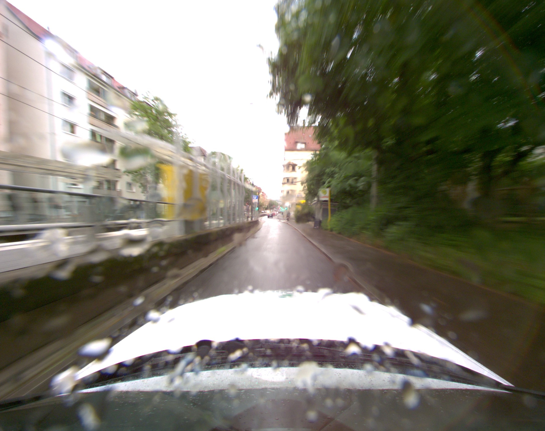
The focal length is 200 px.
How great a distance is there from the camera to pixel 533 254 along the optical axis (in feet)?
12.7

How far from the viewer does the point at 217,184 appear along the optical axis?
8980 millimetres

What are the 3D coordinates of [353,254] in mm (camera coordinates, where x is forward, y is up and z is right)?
(6951, -1362, 2634)

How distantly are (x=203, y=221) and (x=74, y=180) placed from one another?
1173 centimetres

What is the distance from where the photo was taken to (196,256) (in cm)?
639

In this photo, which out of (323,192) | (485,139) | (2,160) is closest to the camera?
(485,139)

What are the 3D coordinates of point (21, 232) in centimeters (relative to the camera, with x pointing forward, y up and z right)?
(876, -75, -1096)

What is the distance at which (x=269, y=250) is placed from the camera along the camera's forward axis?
8.45 m

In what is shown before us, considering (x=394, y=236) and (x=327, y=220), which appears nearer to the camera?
(x=394, y=236)

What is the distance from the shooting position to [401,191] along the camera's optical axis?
7406mm

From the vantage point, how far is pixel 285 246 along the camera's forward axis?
9459 millimetres

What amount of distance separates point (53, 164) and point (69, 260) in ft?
42.2

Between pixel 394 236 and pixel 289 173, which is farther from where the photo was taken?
pixel 289 173

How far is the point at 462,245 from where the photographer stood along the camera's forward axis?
5.24m

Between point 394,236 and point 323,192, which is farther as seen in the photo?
point 323,192

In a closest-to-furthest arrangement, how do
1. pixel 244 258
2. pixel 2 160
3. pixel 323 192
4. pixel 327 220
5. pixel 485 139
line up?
pixel 485 139 < pixel 244 258 < pixel 2 160 < pixel 323 192 < pixel 327 220

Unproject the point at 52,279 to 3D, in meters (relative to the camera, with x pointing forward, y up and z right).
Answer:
(2.25, -0.71, -2.47)

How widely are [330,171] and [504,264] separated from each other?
13297mm

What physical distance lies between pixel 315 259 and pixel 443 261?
3.37 meters

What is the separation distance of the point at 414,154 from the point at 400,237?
3.47 meters

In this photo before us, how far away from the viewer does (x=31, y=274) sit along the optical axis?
6.73 ft

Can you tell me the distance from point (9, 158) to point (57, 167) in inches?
85.2

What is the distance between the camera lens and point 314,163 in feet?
28.2
